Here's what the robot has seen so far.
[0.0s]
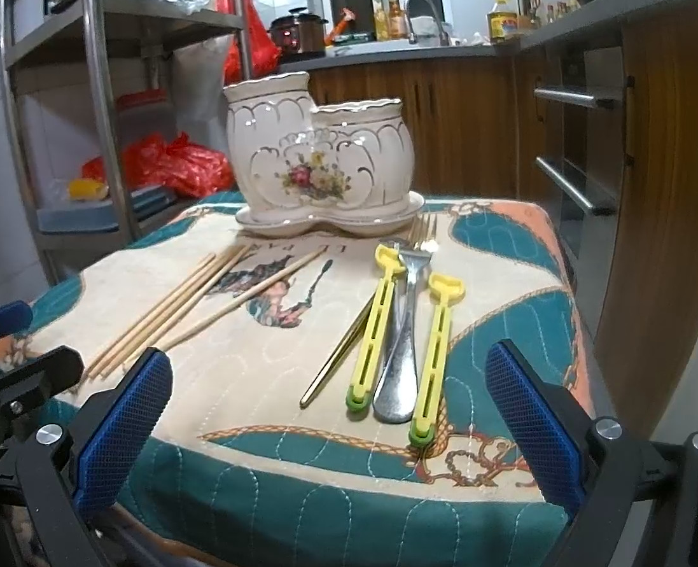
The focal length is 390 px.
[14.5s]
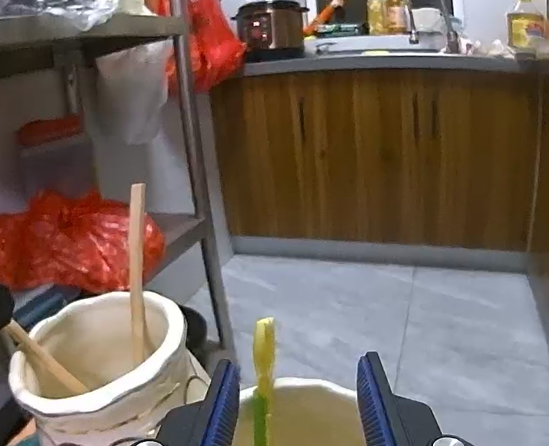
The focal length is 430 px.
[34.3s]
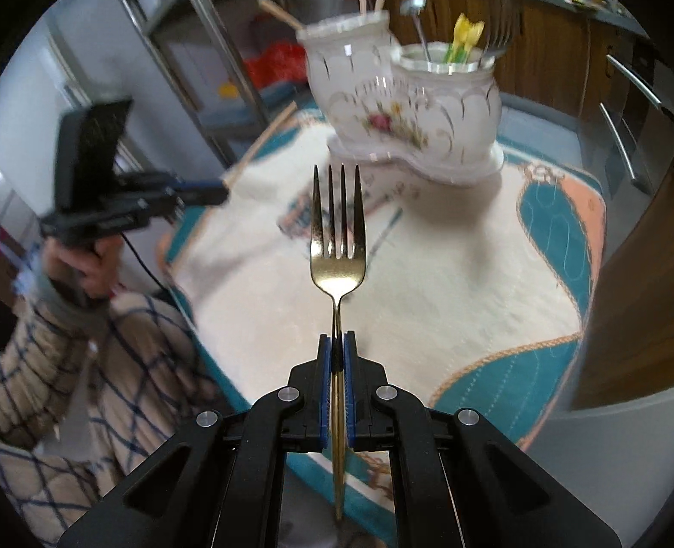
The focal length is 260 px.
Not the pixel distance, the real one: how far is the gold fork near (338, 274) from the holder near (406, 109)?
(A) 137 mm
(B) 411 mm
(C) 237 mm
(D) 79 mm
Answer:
(A)
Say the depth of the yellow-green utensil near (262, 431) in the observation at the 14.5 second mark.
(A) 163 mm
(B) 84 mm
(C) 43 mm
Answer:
(A)
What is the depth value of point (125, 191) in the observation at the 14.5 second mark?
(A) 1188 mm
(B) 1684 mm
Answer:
(A)
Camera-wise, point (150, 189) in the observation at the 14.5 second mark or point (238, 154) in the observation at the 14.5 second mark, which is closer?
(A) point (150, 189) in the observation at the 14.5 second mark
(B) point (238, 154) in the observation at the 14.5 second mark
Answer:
(A)
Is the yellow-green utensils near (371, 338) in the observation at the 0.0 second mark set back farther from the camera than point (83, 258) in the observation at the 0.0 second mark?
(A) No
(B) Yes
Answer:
(A)
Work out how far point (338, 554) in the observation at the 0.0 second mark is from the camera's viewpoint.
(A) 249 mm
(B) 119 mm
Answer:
(B)
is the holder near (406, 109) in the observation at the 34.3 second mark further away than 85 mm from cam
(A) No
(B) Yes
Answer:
(B)
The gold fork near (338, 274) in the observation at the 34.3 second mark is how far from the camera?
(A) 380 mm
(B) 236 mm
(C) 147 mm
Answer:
(C)
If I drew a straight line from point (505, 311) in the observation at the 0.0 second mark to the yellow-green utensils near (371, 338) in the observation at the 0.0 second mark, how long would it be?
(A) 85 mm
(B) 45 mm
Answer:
(A)
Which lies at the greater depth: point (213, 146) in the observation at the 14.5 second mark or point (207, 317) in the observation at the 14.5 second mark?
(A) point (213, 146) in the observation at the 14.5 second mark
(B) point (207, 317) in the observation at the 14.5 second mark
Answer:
(A)
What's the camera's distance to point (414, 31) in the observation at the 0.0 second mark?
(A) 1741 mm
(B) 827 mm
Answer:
(A)
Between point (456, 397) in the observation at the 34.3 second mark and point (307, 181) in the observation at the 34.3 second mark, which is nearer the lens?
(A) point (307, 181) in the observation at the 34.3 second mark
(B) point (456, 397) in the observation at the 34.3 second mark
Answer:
(B)
